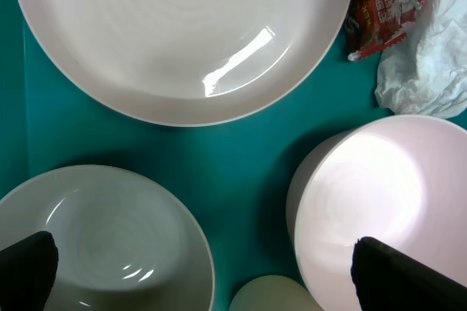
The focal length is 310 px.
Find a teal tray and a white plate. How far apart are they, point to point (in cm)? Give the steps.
Teal tray: pixel (225, 164), depth ~ 19.7 cm
White plate: pixel (187, 44), depth ~ 18.7 cm
Difference in the image plane ~ 7.7 cm
Depth difference = 19.7 - 18.7 = 1.0 cm
Total distance = sqrt(difference in the image plane**2 + depth difference**2) = sqrt(7.7**2 + 1.0**2) = 7.8 cm
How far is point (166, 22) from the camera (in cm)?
18.4
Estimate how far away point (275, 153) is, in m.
0.20
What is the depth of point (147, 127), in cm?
19.1
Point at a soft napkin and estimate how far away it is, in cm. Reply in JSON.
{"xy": [433, 69], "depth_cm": 17.4}
